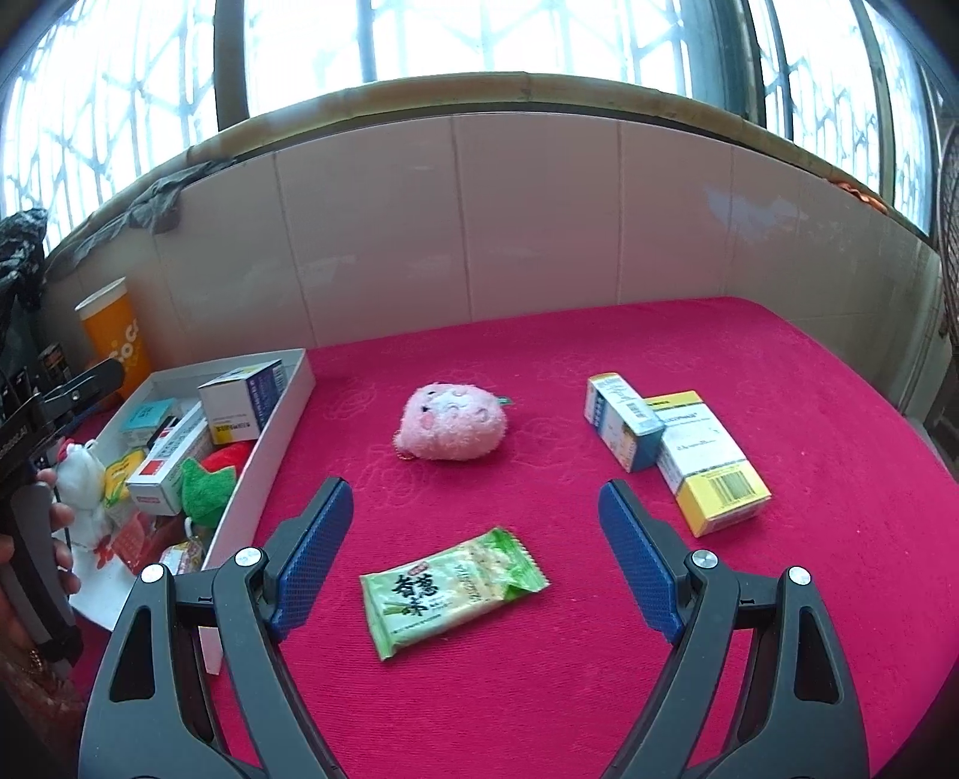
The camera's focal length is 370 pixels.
Is the pink plush narrow enough for a 3 cm grip?
A. No
B. Yes
Answer:
A
If the robot picked up the tray at (270, 455), would it need to carry it left or right to reach the yellow-ended box at (711, 458)?
A. right
B. left
Answer:
A
I need the blue box at (624, 419) at the pink plush. Do I move it left or right in the picture?
A. right
B. left
Answer:
B
In the wrist camera's frame, what's the left/right, up/down and forward/back translation from the yellow-ended box at (711, 458) to the green snack packet at (453, 587)?
A. left: 16.5 cm, down: 5.6 cm, back: 3.3 cm
B. right: 16.5 cm, up: 5.6 cm, back: 3.3 cm
C. right: 16.5 cm, down: 5.6 cm, back: 3.3 cm
D. left: 16.5 cm, up: 5.6 cm, back: 3.3 cm
Answer:
A
If a person carried the green snack packet to the tray at (270, 455), would they be moving it farther from the camera or closer to the camera?
A. closer
B. farther
Answer:
B
Which way in the image, up or down, should the robot move the tray at (270, 455) to put it at the green snack packet?
A. up
B. down
Answer:
B
Which way in the image, up or down, should the robot move the green snack packet to put it at the pink plush?
A. down
B. up
Answer:
B
